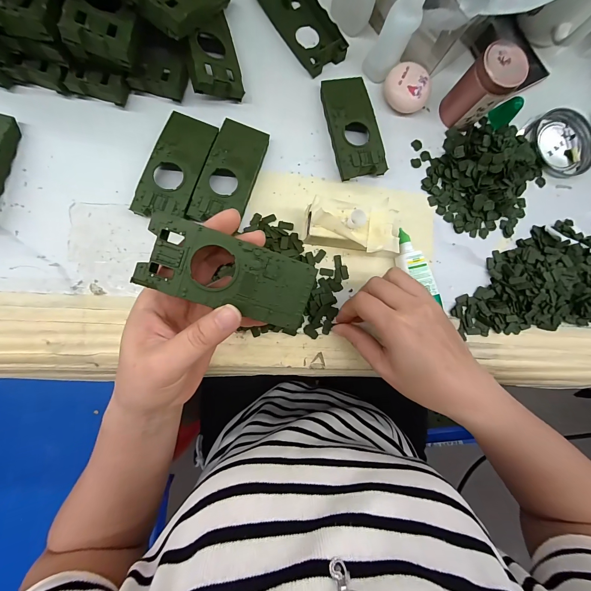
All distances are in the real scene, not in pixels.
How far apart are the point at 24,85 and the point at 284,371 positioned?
361 mm

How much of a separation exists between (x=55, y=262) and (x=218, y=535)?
258mm

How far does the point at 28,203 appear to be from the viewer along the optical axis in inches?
10.03

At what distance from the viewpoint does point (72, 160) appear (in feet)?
0.85

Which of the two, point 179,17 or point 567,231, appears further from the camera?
point 567,231

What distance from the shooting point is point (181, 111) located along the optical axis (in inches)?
10.52

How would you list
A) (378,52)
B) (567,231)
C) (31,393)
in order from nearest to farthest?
(378,52) < (567,231) < (31,393)

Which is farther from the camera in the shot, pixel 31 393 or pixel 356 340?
pixel 31 393

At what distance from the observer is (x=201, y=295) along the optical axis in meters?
0.17

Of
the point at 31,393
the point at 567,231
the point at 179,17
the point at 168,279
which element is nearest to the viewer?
the point at 168,279

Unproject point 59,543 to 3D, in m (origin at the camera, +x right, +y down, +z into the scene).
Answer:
(-0.209, 0.219, 0.247)

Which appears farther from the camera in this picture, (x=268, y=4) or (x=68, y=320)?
(x=268, y=4)

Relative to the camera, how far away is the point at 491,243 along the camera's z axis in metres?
0.31

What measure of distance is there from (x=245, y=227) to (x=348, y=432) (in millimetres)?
249

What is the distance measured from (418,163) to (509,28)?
0.20 meters

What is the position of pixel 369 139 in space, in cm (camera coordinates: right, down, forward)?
(7.4, -15.7, 28.1)

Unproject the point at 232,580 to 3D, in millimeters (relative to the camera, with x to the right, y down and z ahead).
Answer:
(-34, 155, 152)

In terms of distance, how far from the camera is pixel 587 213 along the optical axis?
1.103 ft

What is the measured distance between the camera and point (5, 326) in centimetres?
23.9

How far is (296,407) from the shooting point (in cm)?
37.0

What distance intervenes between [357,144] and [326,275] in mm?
133

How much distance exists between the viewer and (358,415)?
13.86 inches

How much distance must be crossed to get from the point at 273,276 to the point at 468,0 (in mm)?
297
